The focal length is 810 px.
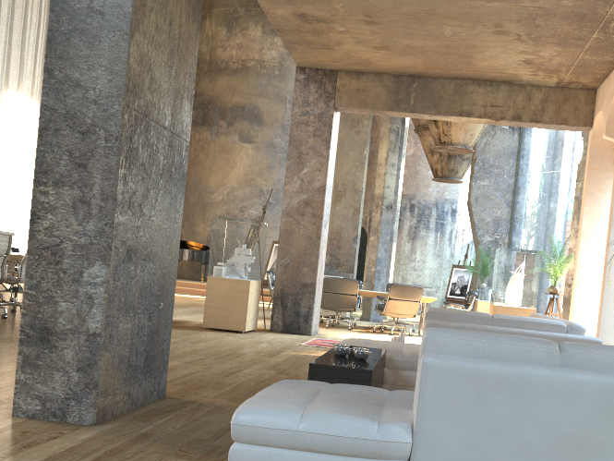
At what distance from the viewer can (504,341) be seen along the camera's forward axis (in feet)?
9.97

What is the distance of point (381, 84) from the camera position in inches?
465

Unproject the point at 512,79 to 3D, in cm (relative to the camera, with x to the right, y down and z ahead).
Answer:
(286, -208, 1134)

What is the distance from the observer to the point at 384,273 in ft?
58.4

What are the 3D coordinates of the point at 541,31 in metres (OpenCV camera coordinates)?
(2.63, -2.22, 9.21)

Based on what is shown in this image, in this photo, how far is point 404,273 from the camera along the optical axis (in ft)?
81.6

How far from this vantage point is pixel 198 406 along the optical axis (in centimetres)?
495

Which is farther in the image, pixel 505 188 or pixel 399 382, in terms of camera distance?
pixel 505 188

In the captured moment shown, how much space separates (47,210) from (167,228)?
915 millimetres

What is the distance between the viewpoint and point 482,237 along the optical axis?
17756 millimetres

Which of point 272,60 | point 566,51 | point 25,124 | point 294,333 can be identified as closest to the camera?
point 566,51

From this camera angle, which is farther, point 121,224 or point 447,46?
point 447,46

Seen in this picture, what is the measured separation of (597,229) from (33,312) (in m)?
8.95

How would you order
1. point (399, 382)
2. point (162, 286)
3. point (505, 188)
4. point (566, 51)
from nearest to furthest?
point (162, 286)
point (399, 382)
point (566, 51)
point (505, 188)

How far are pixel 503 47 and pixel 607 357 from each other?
7578mm

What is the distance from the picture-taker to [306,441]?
297 centimetres

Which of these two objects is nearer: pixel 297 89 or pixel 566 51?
pixel 566 51

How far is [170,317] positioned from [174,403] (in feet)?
1.81

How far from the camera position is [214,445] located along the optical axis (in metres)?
3.91

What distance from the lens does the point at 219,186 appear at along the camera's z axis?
25991 mm

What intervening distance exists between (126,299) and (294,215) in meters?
7.51

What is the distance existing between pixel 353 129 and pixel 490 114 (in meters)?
7.51

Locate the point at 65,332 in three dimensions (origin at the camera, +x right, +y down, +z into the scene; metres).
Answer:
(-1.23, 0.52, 4.17)
